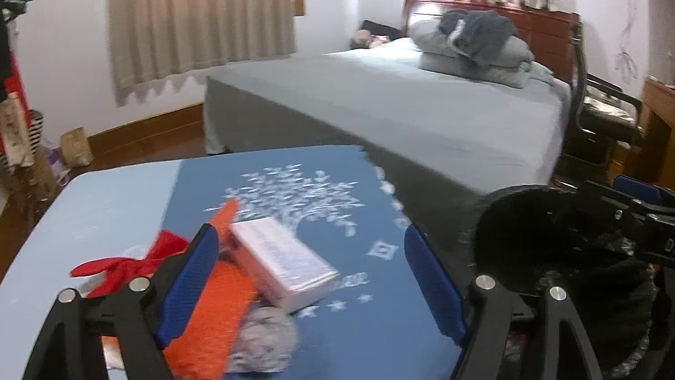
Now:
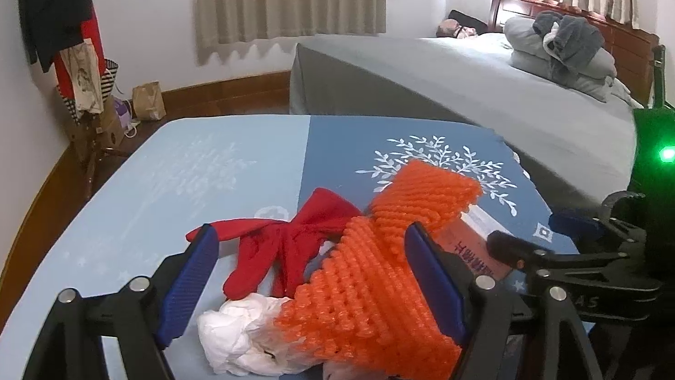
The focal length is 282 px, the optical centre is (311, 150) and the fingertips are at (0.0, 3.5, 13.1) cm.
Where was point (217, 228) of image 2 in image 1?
[82, 268]
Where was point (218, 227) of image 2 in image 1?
[83, 267]
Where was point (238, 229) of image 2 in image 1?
[99, 266]
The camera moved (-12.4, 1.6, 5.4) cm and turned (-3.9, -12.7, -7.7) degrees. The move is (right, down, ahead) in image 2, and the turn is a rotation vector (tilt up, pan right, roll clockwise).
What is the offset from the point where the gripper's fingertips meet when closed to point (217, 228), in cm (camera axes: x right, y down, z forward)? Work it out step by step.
Match in image 1: (82, 268)
Lens distortion: too large to triangulate
Depth ≈ 21.0 cm
Right of the camera ≈ -7.5 cm
Down from the camera ≈ 6.2 cm
From the fingertips = (right, down, depth) − fingertips = (-7.5, 6.2, 21.0) − (0.0, 3.5, 13.1) = (-7.5, 2.7, 7.9) cm
Would closing now pinch that exact spot? no
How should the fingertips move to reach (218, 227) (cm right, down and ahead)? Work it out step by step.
Match in image 1: (83, 267)
Lens distortion: too large to triangulate
Depth ≈ 21.2 cm
Right of the camera ≈ -7.5 cm
Down from the camera ≈ 6.2 cm
From the fingertips = (right, down, depth) − fingertips = (-7.5, 6.2, 21.2) − (0.0, 3.5, 13.1) = (-7.5, 2.7, 8.1) cm
Would closing now pinch that exact spot? no
